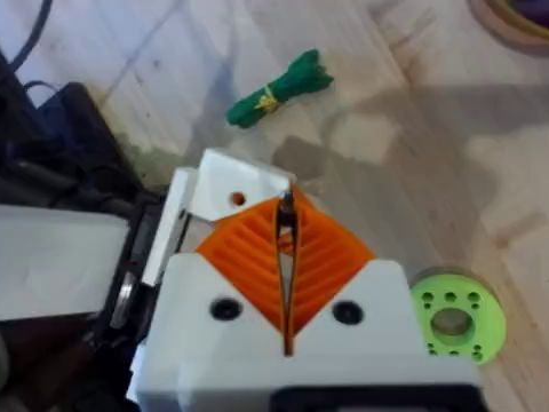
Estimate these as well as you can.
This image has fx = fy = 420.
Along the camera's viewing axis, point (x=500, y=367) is 15.4 inches out.
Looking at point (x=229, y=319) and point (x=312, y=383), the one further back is point (x=229, y=319).
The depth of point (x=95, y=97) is 17.9 inches.
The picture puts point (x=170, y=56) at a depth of 16.6 inches.
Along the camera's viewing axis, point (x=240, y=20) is 15.5 inches out.
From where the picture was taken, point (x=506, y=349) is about 15.3 inches away.
